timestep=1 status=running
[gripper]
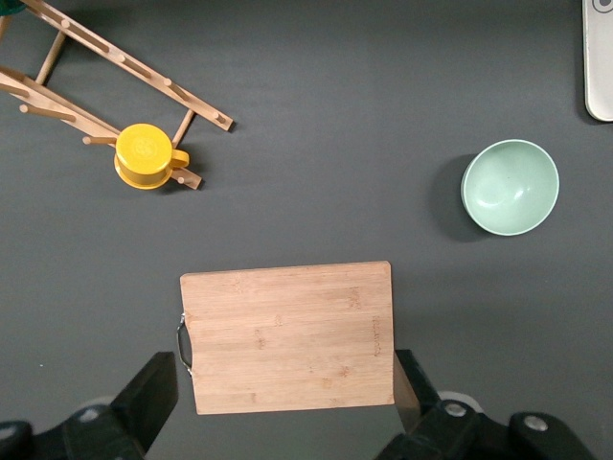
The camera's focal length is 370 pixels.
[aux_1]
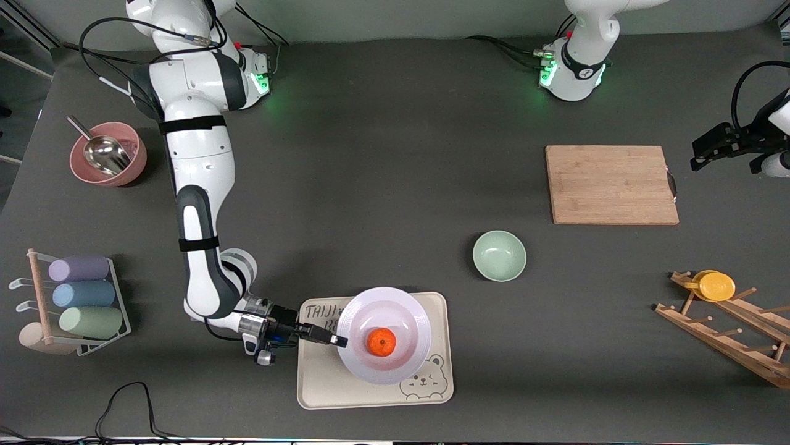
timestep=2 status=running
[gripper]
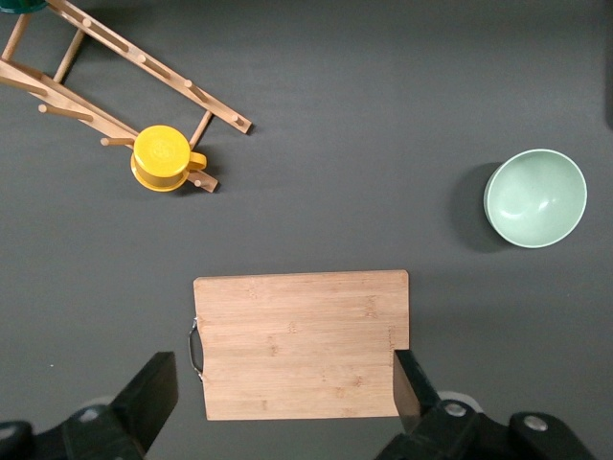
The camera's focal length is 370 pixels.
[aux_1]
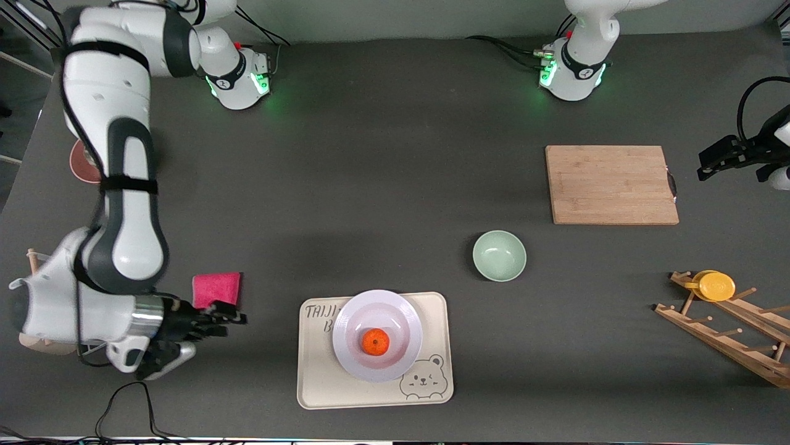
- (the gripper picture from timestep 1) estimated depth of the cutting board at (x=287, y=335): 595 mm
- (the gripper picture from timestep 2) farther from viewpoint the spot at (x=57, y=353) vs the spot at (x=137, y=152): the spot at (x=57, y=353)
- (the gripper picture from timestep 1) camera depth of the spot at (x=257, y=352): 600 mm
